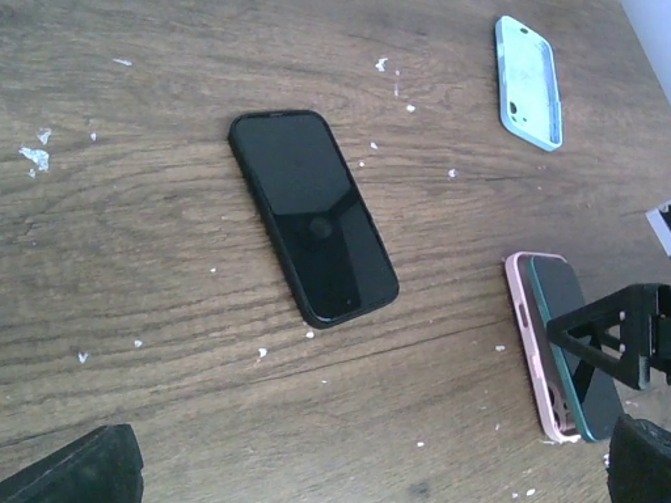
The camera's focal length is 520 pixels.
(1) How much deeper does the point at (228, 135) sit in the image than the point at (47, 174), in centimeters?
Solution: approx. 5.6 cm
(2) Find the distance between the point at (391, 497) and the camera. Use centimeters.
Solution: approx. 30.6 cm
(3) Depth reading at the point at (97, 233), in centimeters?
Solution: approx. 29.0 cm
(4) How far does the camera sit from the point at (523, 473), in centimeters?
Solution: approx. 35.6 cm
(5) Estimate depth: the point at (539, 432). Use centimeters.
Solution: approx. 37.5 cm
(6) Distance of the point at (599, 425) from the lens, in centimeters?
Solution: approx. 36.1 cm
